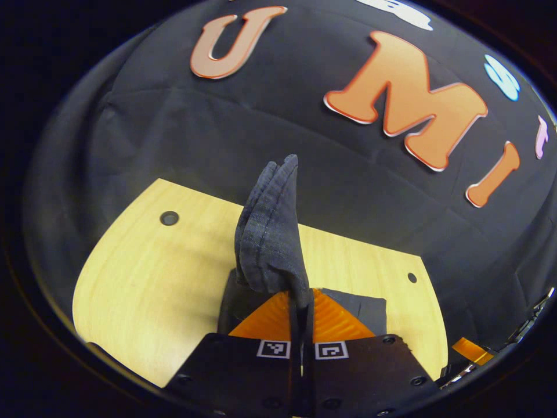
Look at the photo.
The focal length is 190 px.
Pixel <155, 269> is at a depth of 0.340 m.
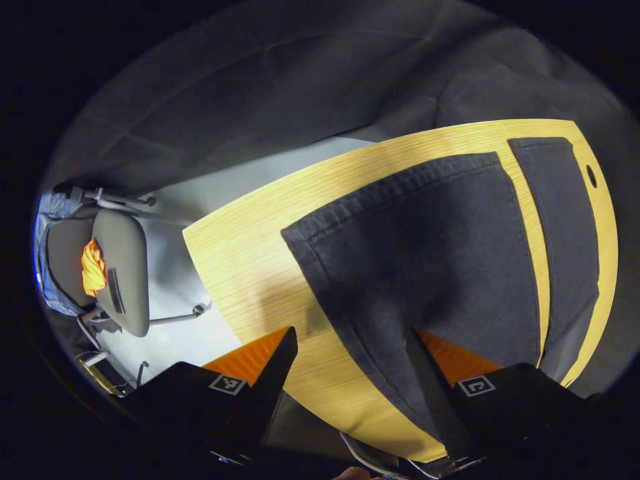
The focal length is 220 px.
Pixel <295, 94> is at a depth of 0.456 m.
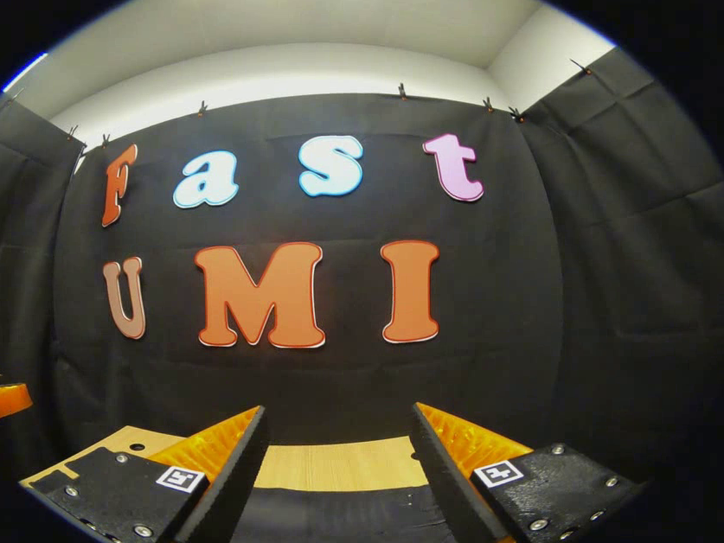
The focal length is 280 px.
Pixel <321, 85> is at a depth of 0.915 m.
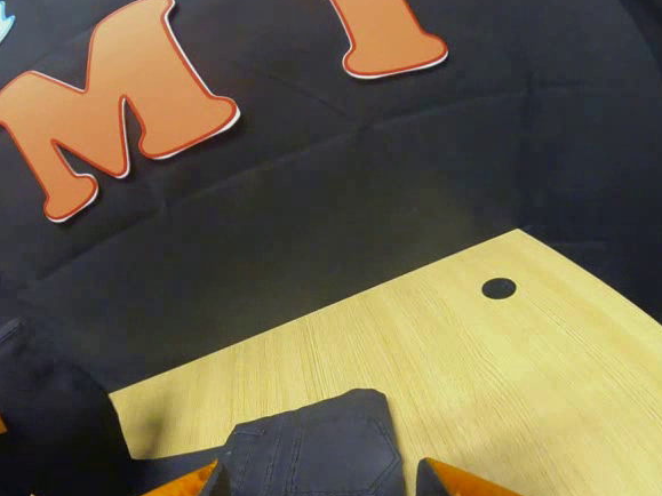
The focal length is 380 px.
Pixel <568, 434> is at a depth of 0.272 m.
